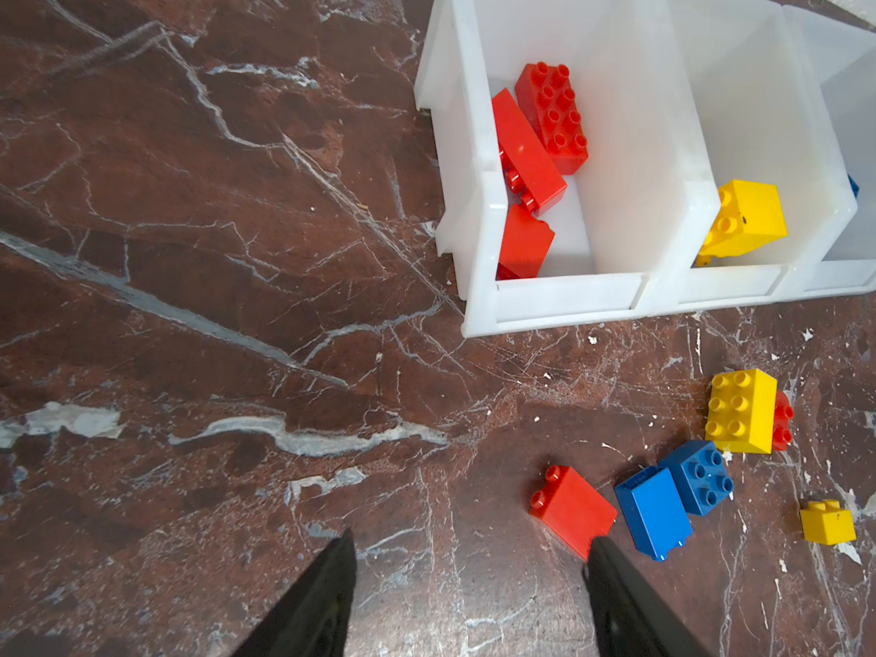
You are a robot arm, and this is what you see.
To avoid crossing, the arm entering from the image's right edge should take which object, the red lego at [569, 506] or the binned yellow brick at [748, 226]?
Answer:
The binned yellow brick
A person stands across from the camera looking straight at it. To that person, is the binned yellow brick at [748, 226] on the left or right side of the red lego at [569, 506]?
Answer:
Left
